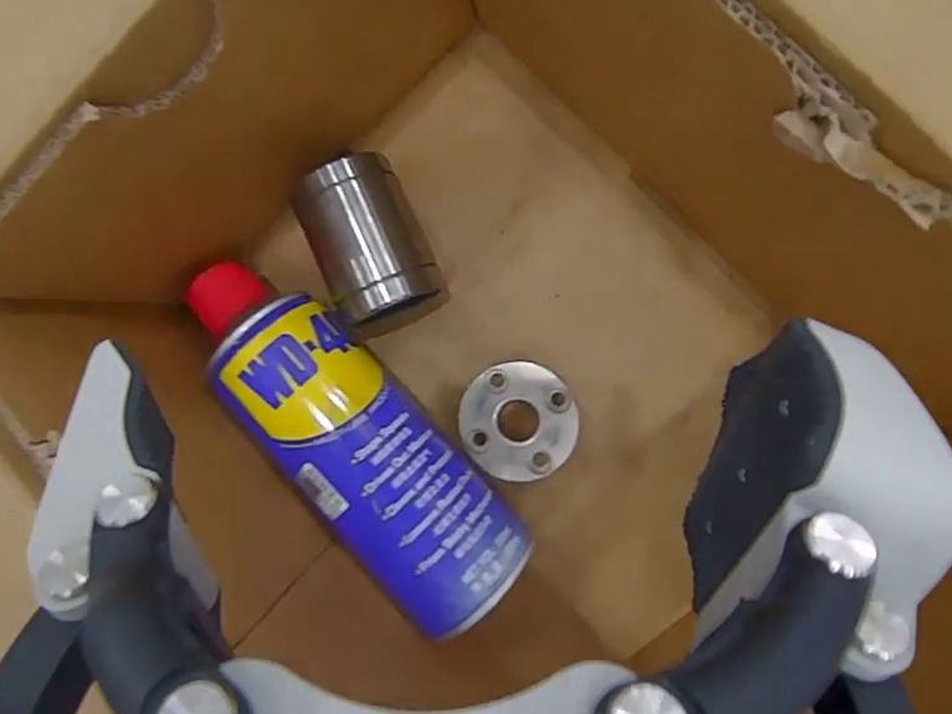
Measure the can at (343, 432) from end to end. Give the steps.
Real size ≈ 19.0 cm
Opposite edges: (200, 274), (497, 602)
Size in pixels = √((497 - 200)² + (602 - 274)²) = 442 px
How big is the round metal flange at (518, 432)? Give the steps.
Real size ≈ 5.6 cm
Opposite edges: (518, 360), (518, 481)
Size in pixels = 481 - 360 = 121 px
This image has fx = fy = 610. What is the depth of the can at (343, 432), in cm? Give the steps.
Depth = focal length · real size / size in pixels = 610 · 19.0 / 442 = 26.2 cm
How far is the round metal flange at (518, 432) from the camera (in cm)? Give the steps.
Depth = focal length · real size / size in pixels = 610 · 5.6 / 121 = 28.2 cm
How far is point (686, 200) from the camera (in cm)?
25.7
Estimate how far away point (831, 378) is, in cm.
8.0
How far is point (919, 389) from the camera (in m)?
0.215
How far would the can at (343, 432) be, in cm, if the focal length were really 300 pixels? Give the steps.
Depth = focal length · real size / size in pixels = 300 · 19.0 / 442 = 12.9 cm
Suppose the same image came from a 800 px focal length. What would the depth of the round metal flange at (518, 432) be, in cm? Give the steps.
Depth = focal length · real size / size in pixels = 800 · 5.6 / 121 = 37.0 cm
